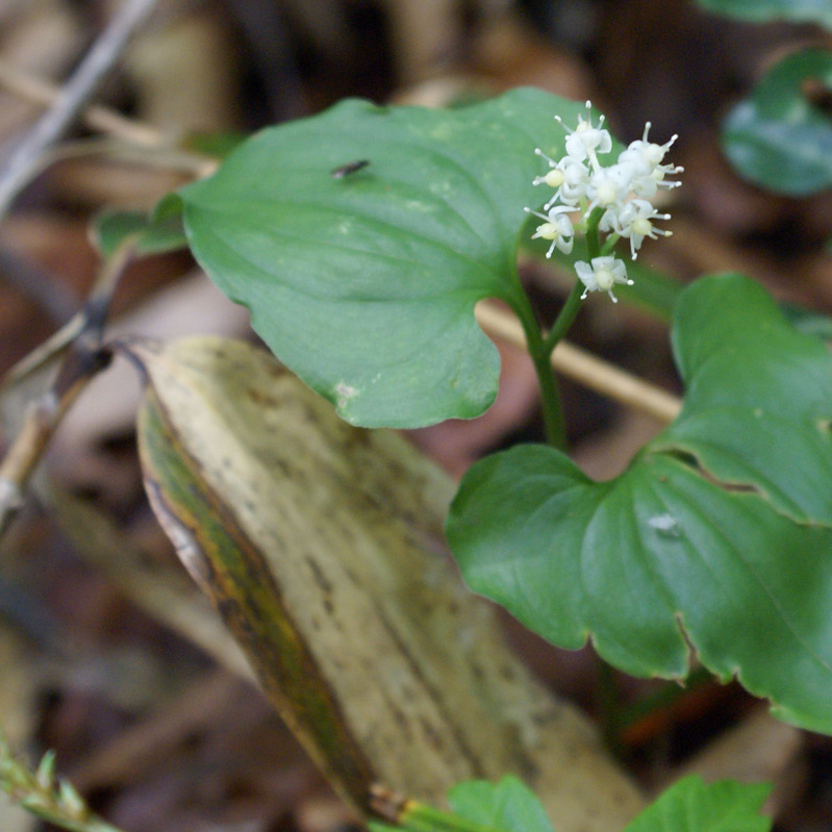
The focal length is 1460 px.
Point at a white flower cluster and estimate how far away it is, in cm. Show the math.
Pixel: (603, 197)
Edge pixels: (584, 297), (591, 102)
Span in the image = √((591 - 584)² + (297 - 102)²) = 195 px
Physical span ≈ 1.6 cm
Depth = focal length × physical span / span in the image = 1460 × 1.6 / 195 = 12.0 cm
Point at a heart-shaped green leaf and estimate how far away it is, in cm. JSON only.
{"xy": [701, 528], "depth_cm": 12.2}
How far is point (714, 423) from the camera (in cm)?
12.7
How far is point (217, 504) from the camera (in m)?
0.131
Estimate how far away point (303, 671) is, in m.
0.130
